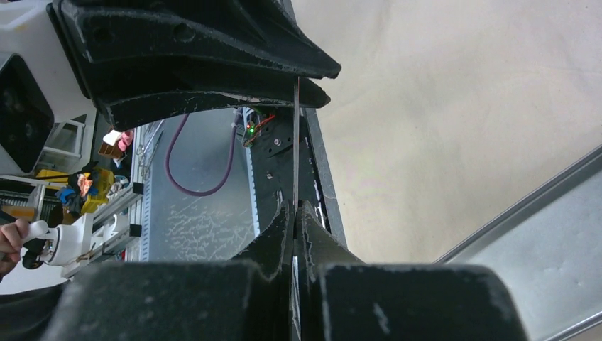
- the spot at (x=136, y=126)/the spot at (x=80, y=25) closer to camera: The spot at (x=80, y=25)
- distant one of the spot at (x=552, y=173), the spot at (x=403, y=99): The spot at (x=403, y=99)
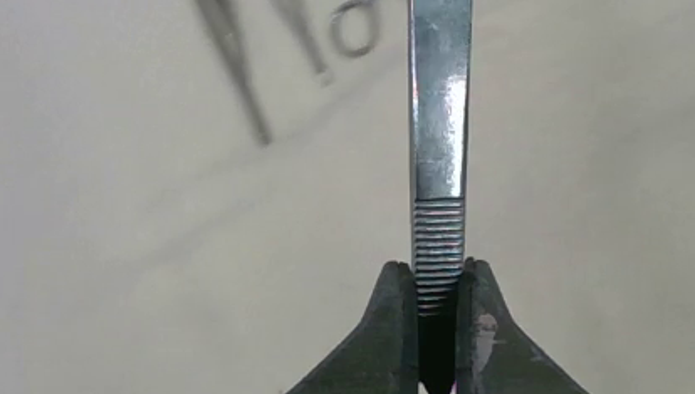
- the spot at (x=96, y=255)/the spot at (x=689, y=81) closer to camera: The spot at (x=689, y=81)
- distant one of the spot at (x=627, y=319), the spot at (x=428, y=10): The spot at (x=627, y=319)
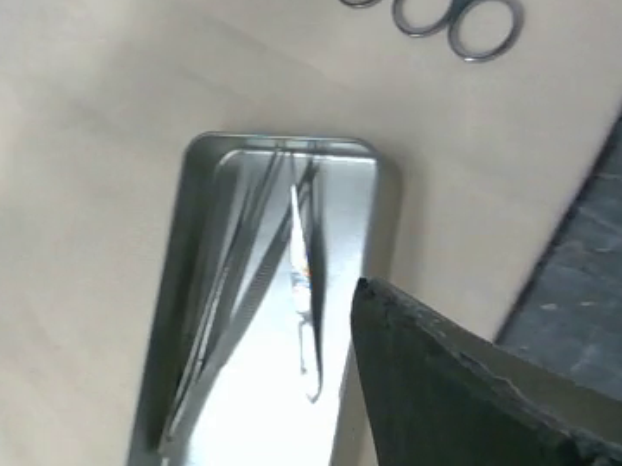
- the spot at (x=615, y=361)/the spot at (x=344, y=76) closer to camera: The spot at (x=615, y=361)
- distant one of the spot at (x=374, y=394), the spot at (x=225, y=320): The spot at (x=225, y=320)
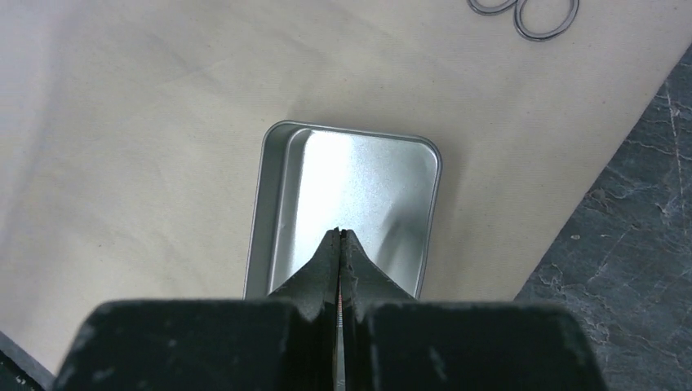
- the spot at (x=33, y=319)/the spot at (x=540, y=283) closer to camera: The spot at (x=540, y=283)
